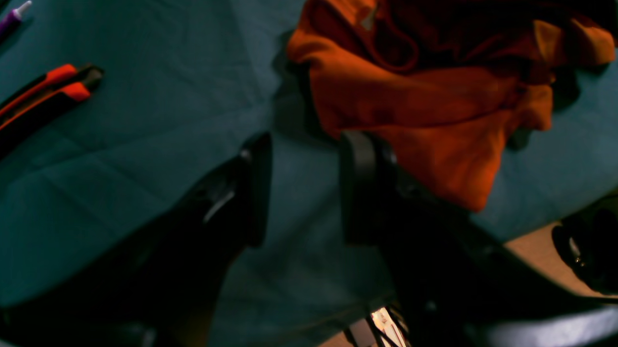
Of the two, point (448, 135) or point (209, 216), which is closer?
point (209, 216)

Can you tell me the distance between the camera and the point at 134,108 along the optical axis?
0.223m

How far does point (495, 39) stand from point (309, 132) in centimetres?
16.4

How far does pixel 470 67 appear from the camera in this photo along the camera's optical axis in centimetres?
21.3

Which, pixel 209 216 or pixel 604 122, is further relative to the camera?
pixel 604 122

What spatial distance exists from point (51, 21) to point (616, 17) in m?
0.485

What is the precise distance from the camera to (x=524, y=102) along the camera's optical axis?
0.675 ft

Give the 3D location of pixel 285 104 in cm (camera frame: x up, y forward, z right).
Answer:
(5.7, 22.4, -2.0)

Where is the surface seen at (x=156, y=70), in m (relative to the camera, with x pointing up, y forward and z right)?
(0.088, 0.231, -0.131)

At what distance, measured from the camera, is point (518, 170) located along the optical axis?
0.212 meters

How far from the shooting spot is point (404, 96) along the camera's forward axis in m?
0.201

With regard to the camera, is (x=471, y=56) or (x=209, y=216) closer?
(x=209, y=216)

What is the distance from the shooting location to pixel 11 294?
18.7cm

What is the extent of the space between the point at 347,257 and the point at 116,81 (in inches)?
9.43

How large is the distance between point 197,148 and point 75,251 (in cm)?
11.4

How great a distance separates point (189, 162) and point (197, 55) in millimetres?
98

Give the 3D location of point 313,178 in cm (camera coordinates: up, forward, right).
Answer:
(-0.4, 21.0, 0.4)

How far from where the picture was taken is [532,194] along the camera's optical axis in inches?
8.17

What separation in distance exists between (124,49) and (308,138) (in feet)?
0.595

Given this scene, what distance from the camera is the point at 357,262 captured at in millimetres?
196

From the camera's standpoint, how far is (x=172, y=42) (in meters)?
0.239
